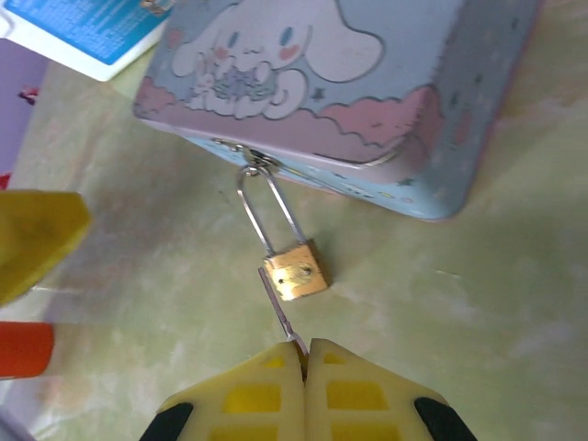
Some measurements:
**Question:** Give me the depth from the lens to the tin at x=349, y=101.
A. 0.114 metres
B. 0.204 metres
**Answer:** A. 0.114 metres

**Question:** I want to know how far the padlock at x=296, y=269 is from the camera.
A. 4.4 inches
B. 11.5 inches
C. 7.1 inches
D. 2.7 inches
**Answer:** C. 7.1 inches

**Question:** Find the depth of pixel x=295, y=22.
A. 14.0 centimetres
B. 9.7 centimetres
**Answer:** A. 14.0 centimetres

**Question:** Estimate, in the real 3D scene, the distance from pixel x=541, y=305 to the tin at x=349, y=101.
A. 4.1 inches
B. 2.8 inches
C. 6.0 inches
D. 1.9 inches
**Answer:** A. 4.1 inches

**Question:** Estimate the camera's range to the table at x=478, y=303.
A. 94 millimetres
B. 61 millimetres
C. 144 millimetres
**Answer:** C. 144 millimetres

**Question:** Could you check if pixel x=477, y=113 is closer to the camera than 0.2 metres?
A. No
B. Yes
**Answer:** B. Yes

